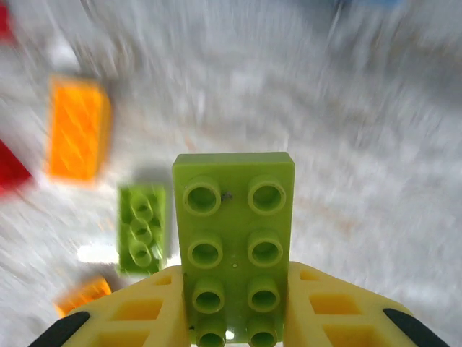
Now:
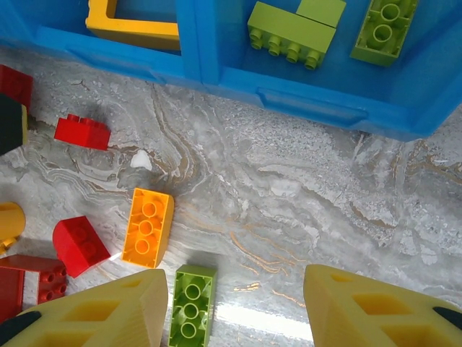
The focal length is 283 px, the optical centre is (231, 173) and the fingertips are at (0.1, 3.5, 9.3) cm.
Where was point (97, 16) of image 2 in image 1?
out of view
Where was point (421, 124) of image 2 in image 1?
out of view
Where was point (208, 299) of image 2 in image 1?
[162, 220]
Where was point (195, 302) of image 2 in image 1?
[148, 224]
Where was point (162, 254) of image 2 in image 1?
[100, 167]
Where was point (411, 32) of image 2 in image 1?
out of view
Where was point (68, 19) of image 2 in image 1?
out of view
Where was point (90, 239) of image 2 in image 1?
[2, 159]
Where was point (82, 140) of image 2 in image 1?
out of view
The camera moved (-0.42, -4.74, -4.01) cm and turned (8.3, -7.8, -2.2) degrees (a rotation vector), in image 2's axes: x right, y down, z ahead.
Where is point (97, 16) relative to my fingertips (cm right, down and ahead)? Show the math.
Same point in image 1: out of view, so can't triangulate
Depth by eye ≈ 23.2 cm
Right of the camera ≈ -11.2 cm
Down from the camera ≈ -13.1 cm
Offset = (right, down, depth) − fingertips = (-11.2, -13.1, 23.2) − (0.1, 3.5, 9.3) = (-11.3, -16.6, 13.9) cm
Is that point where the fingertips would close? no
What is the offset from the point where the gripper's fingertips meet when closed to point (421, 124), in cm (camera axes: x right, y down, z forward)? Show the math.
Same point in image 1: out of view, so can't triangulate
Depth by eye ≈ 17.1 cm
Right of the camera = (x − centre x) × depth ÷ focal length = (421 − 231) × 17.1 ÷ 283 = 11.5 cm
Down from the camera = (y − centre y) × depth ÷ focal length = (124 − 173) × 17.1 ÷ 283 = -3.0 cm
Offset = (right, down, depth) − fingertips = (11.5, -3.0, 17.1) − (0.1, 3.5, 9.3) = (11.4, -6.5, 7.8) cm
Is that point where the fingertips would close? no
